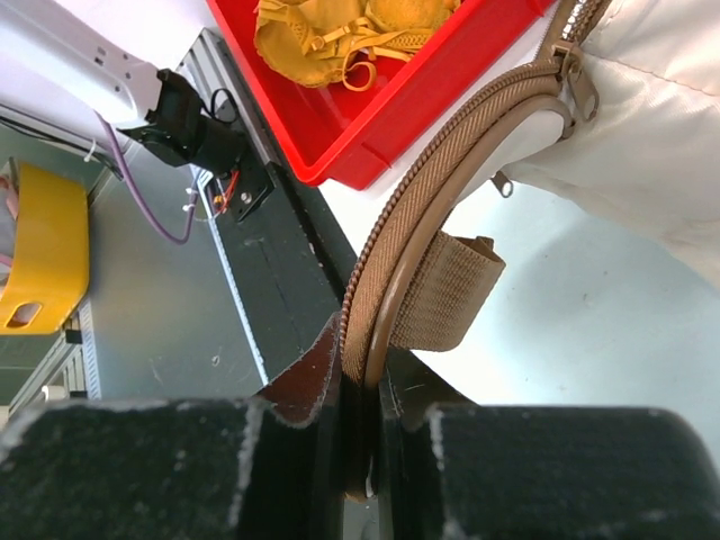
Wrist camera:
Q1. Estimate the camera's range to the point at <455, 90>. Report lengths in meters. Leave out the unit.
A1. 0.389

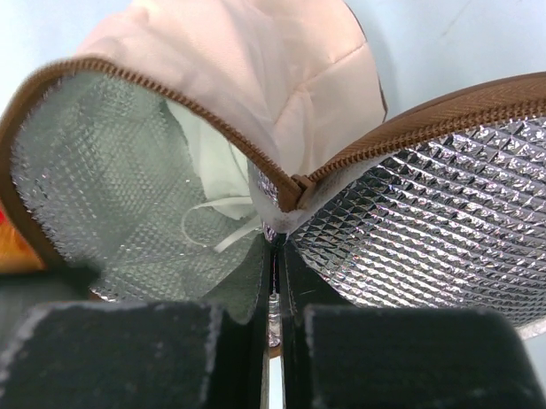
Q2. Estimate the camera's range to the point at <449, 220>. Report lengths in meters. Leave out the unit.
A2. 0.146

